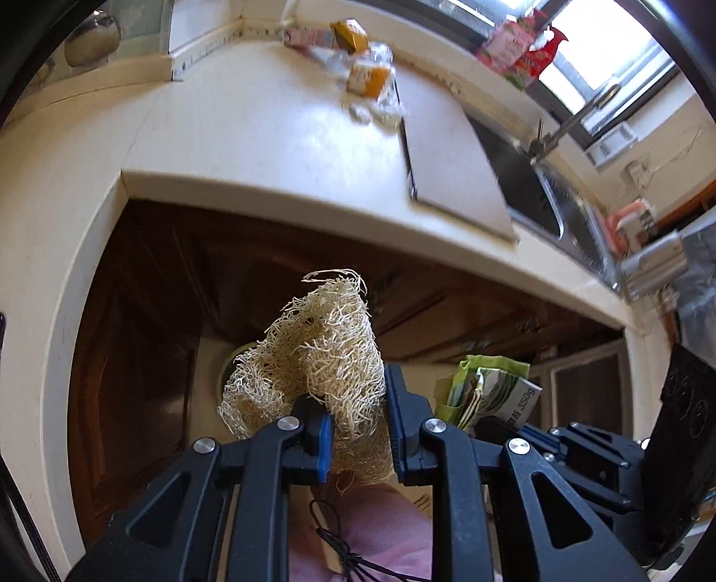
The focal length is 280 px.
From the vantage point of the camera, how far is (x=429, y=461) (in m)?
0.067

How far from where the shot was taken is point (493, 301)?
1.415 feet

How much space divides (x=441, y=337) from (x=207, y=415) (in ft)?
2.388

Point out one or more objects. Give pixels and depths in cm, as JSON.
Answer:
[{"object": "loofah scrub", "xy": [322, 353], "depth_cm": 8.9}]

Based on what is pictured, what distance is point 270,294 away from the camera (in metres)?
0.418

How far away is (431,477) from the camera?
6.5cm

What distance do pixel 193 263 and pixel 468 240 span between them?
349mm

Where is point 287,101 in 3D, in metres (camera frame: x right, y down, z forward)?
(-0.081, -0.238, 0.255)

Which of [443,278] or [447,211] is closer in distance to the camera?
[447,211]

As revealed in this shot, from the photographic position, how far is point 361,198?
0.234 meters

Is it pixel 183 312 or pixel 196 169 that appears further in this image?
pixel 183 312

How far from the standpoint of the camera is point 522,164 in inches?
22.43

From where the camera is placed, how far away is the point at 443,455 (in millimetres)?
65

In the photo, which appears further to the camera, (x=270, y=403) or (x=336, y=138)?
(x=336, y=138)

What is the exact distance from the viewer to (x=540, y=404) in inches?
30.77

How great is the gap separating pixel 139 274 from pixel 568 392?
1135 millimetres

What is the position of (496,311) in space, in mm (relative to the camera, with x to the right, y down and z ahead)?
(267, 14, 478)

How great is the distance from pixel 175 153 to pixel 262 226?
0.116 meters
